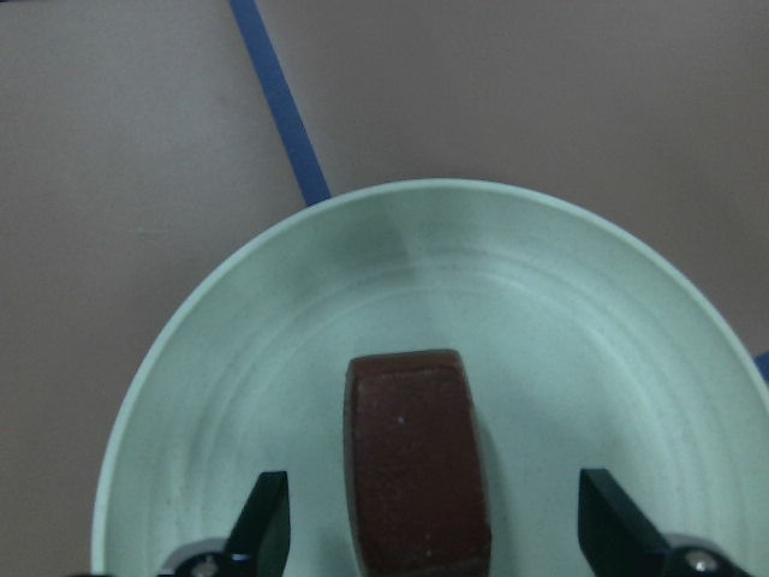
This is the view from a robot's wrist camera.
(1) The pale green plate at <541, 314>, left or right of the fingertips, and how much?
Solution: 40 mm to the right
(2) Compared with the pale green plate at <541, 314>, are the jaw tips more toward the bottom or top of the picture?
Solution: bottom
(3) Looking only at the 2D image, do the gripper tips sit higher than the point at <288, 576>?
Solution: yes
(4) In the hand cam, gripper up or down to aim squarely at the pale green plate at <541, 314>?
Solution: up
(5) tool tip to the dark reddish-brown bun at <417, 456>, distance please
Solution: 29 mm
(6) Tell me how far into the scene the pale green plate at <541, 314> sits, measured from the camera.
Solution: 191 mm
